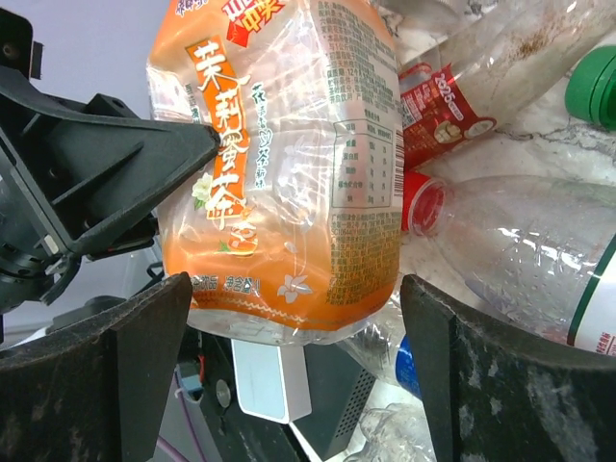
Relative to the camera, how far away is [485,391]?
7.6 cm

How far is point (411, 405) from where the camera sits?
0.244m

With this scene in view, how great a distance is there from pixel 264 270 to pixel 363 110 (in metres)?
0.065

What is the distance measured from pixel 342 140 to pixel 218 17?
0.068m

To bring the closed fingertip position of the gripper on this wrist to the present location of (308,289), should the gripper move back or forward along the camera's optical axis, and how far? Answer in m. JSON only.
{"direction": "back", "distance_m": 0.022}

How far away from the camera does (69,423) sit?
7.3 cm

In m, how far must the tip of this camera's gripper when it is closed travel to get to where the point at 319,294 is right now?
0.025

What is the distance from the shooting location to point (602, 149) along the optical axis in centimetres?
16.8

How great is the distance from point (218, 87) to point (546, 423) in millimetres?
150

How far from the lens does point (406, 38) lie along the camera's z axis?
0.808 ft

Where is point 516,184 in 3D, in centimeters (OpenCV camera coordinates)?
(8.8, -2.1, 16.0)

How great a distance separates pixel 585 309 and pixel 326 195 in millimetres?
92

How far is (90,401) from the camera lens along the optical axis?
0.080 meters

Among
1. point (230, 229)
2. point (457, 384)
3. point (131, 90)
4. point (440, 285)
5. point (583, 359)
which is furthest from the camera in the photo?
point (131, 90)

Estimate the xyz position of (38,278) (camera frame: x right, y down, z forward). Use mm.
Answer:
(-167, 27, 229)

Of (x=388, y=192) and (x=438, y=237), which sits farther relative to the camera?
(x=438, y=237)

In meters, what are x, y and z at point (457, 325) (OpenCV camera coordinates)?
(0.036, 0.022, 0.092)

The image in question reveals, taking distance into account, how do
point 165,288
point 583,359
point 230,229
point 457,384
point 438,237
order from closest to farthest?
point 583,359 < point 457,384 < point 165,288 < point 230,229 < point 438,237

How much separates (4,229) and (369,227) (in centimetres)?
19.8

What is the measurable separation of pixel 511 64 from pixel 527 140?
5.0 centimetres

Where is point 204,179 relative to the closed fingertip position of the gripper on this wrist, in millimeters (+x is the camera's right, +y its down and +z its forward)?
(-39, -42, 10)

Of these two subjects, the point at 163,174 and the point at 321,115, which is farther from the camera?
the point at 163,174

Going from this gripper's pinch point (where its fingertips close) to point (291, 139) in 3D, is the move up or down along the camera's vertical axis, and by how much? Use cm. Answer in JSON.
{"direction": "up", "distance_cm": 5.3}

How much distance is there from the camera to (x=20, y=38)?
214 millimetres

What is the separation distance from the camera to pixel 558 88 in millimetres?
180

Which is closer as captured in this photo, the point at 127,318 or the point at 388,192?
the point at 127,318

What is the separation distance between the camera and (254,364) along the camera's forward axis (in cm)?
29.6
